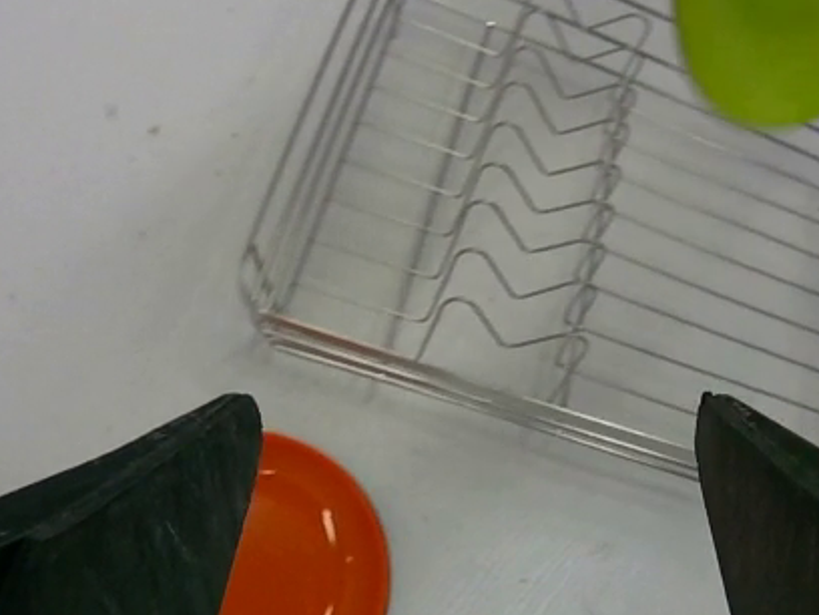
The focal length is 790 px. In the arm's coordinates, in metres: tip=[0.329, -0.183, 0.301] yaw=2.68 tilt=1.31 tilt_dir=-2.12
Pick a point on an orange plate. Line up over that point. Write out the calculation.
Orange plate: pixel (306, 601)
Spot straight below the gripper: (331, 577)
Error right in the picture: about -0.012 m
Error up in the picture: about -0.012 m
Picture right, in the arm's axes = (cos(yaw), sin(yaw)) = (cos(2.68), sin(2.68)) = (-0.895, 0.445)
Picture up, in the arm's axes = (-sin(yaw), cos(yaw)) = (-0.445, -0.895)
Move = error right * picture right + error up * picture up = -0.012 * (-0.895, 0.445) + (-0.012) * (-0.445, -0.895) = (0.016, 0.005) m
New position = tip + move = (0.329, -0.183) + (0.016, 0.005) = (0.345, -0.178) m
Distance to move = sqrt(0.016^2 + 0.005^2) = 0.017 m
Lined up before moving (within 0.02 m)? 0.017 < 0.02, so yes
